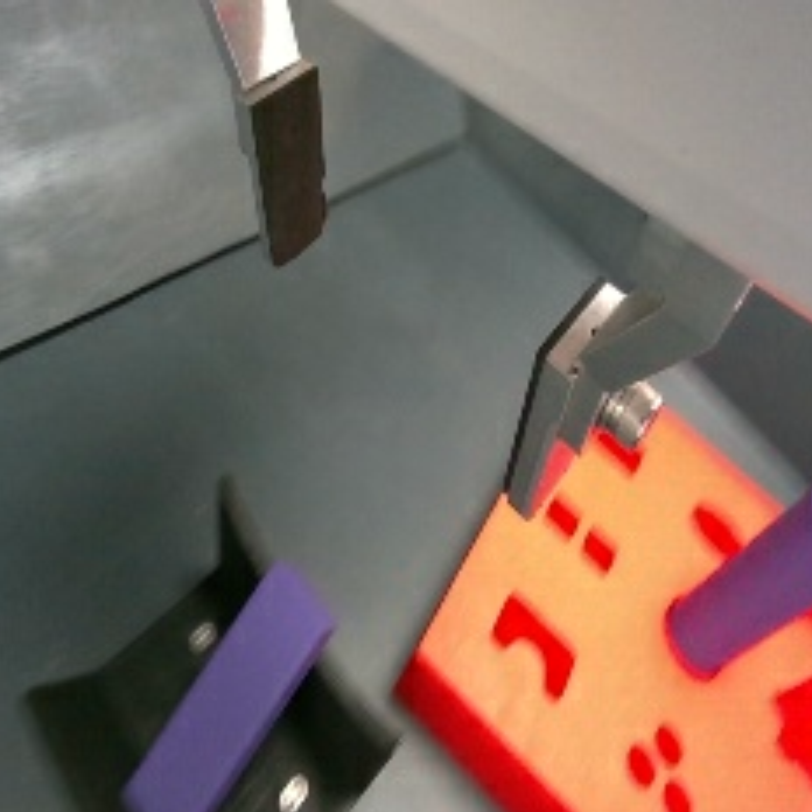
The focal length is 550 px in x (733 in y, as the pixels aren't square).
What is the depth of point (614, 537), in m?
0.326
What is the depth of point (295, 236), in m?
0.156
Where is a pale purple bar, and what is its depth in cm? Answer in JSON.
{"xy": [281, 631], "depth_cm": 22.9}
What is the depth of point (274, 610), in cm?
23.1
